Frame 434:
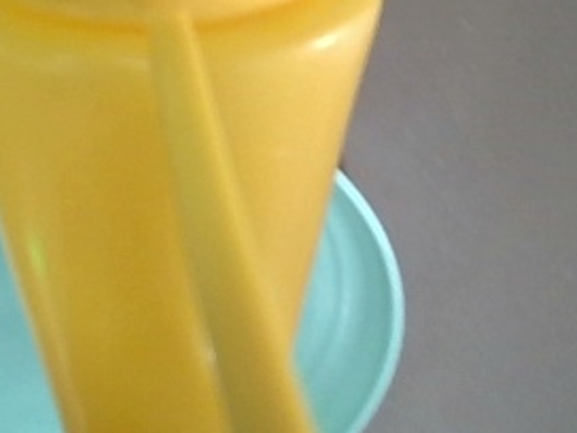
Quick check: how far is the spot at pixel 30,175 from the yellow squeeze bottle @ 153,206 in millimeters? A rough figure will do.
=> 14 millimetres.
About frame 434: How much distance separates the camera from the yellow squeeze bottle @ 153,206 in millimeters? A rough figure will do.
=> 86 millimetres.
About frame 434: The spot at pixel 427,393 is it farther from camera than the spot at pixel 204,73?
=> Yep.
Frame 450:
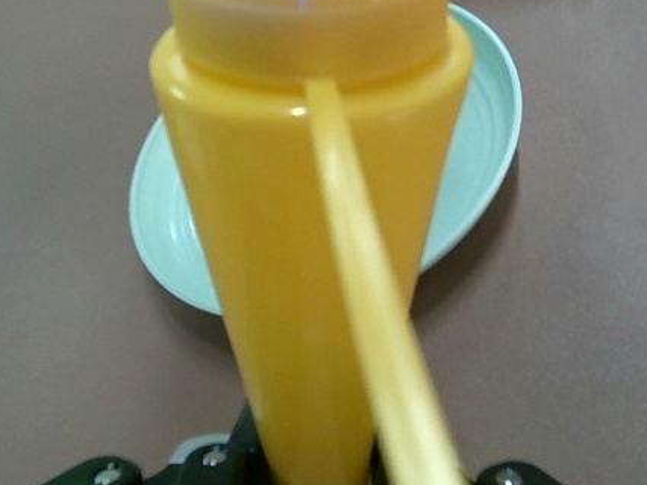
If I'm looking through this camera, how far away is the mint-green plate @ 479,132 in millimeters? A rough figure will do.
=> 264 millimetres.
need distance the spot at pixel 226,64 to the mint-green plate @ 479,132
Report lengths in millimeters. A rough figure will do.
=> 213 millimetres.
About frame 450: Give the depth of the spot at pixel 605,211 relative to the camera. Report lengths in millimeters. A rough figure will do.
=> 232 millimetres.
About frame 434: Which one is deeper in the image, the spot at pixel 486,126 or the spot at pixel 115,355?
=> The spot at pixel 486,126.
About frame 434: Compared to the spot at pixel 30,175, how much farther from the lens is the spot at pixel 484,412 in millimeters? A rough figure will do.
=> 251 millimetres.
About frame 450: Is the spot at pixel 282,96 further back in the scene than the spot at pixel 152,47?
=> Nope.
